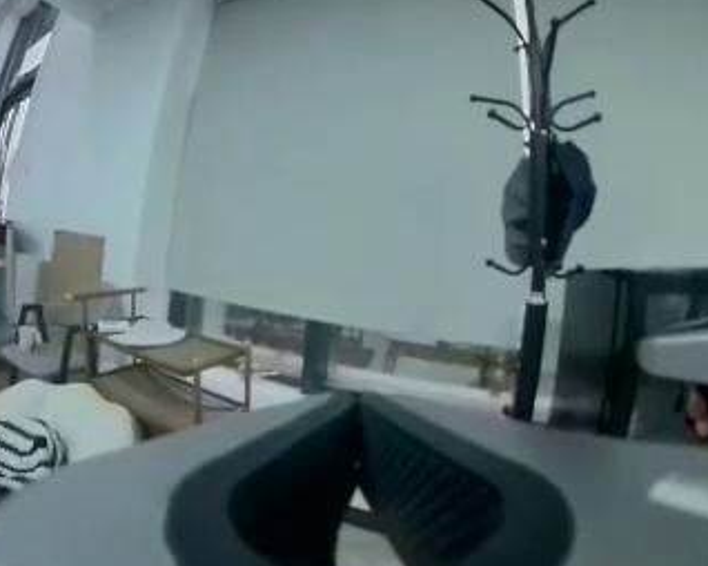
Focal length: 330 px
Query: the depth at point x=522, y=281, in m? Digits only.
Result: 1.156
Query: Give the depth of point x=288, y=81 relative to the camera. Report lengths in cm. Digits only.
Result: 141.4
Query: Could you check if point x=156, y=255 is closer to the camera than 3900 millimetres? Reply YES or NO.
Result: YES
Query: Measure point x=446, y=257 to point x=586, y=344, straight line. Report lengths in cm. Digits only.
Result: 60.3
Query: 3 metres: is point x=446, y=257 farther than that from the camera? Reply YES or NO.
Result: NO
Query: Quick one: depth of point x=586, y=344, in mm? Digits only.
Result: 735
